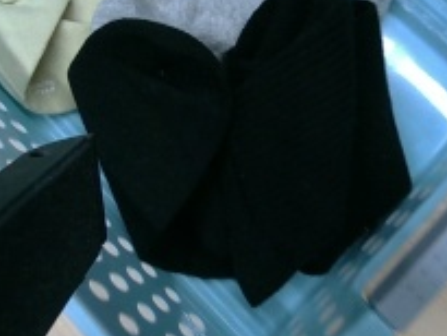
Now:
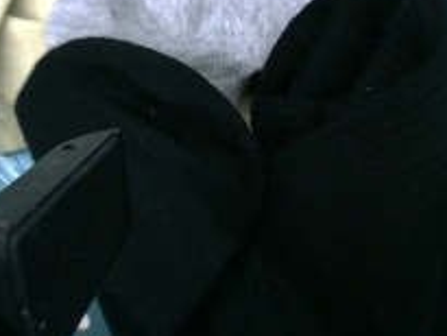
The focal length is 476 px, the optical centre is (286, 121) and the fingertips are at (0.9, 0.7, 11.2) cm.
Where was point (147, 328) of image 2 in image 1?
[153, 219]
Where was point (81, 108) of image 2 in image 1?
[114, 71]
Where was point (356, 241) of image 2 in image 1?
[290, 138]
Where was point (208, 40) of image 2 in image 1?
[199, 28]
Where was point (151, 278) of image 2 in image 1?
[156, 180]
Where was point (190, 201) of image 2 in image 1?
[184, 125]
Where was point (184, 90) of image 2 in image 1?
[183, 44]
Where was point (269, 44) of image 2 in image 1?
[239, 30]
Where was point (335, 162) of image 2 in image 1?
[276, 87]
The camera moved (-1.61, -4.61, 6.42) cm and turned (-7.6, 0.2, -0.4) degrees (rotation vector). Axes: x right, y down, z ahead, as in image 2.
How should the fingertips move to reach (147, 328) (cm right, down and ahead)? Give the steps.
Match in image 1: (153, 219)
Lens distortion: small
Corrected for the turn = (153, 219) rotated by (7.6, -0.2, 0.4) degrees = (153, 154)
Disparity in y = 154 − 328 = -174 px
Pixels from centre = 154 − 121 = 33 px
Depth = (focal length × move down − pixels from centre × move ahead) ÷ disparity = (476 × (-4.61) − 33 × 6.42) ÷ (-174) = (-2194.36 − 211.86) ÷ (-174) = -2406.22 ÷ (-174) = 13.8 cm
Right of the camera = (x − centre x) × depth ÷ focal length = (147 − 286) × 13.8 ÷ 476 = -4.0 cm
Down from the camera = (y − centre y) × depth ÷ focal length = (328 − 121) × 13.8 ÷ 476 = 6.0 cm
Offset = (right, down, depth) − fingertips = (-4.0, 6.0, 13.8) − (0.9, 0.7, 11.2) = (-4.9, 5.3, 2.6) cm
Is that point where the fingertips would close? no
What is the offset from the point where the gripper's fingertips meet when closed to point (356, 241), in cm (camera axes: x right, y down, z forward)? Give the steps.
Match in image 1: (290, 138)
Lens distortion: small
Corrected for the turn = (290, 138) rotated by (7.6, -0.2, 0.4) degrees = (288, 75)
Disparity in y = 75 − 241 = -166 px
Pixels from centre = 75 − 121 = -46 px
Depth = (focal length × move down − pixels from centre × move ahead) ÷ disparity = (476 × (-4.61) − (-46) × 6.42) ÷ (-166) = (-2194.36 − (-295.32)) ÷ (-166) = -1899.04 ÷ (-166) = 11.4 cm
Right of the camera = (x − centre x) × depth ÷ focal length = (356 − 286) × 11.4 ÷ 476 = 1.7 cm
Down from the camera = (y − centre y) × depth ÷ focal length = (241 − 121) × 11.4 ÷ 476 = 2.9 cm
Offset = (right, down, depth) − fingertips = (1.7, 2.9, 11.4) − (0.9, 0.7, 11.2) = (0.8, 2.2, 0.2) cm
Is that point where the fingertips would close? no
